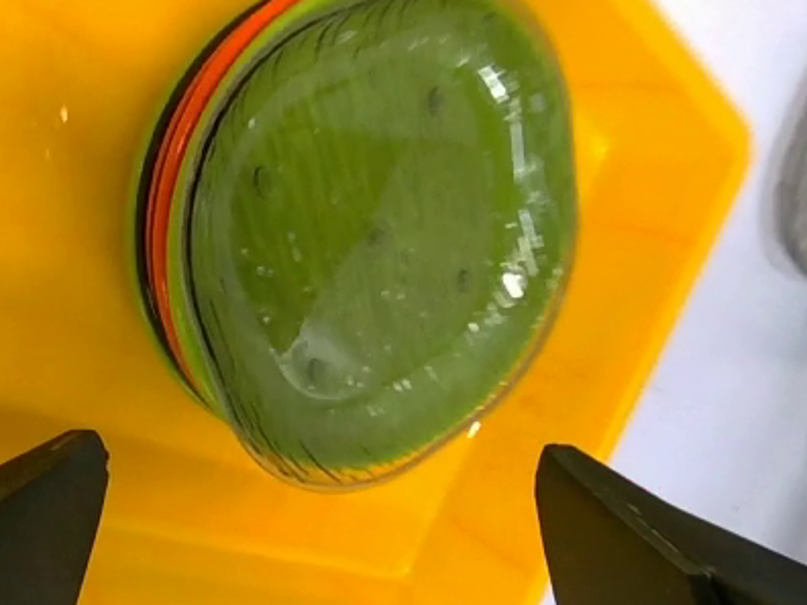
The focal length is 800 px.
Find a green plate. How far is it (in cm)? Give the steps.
Position in the image: (382, 245)
Endpoints: (336, 8), (437, 444)
Span in pixels = sqrt((437 - 336)^2 + (444 - 8)^2) = 448 px
Actual span: about 13.4 cm
Distance = focal length * actual span / span in pixels = 800 * 13.4 / 448 = 23.9 cm
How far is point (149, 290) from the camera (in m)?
0.223
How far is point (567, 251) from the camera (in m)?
0.273
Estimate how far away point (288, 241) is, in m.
0.208
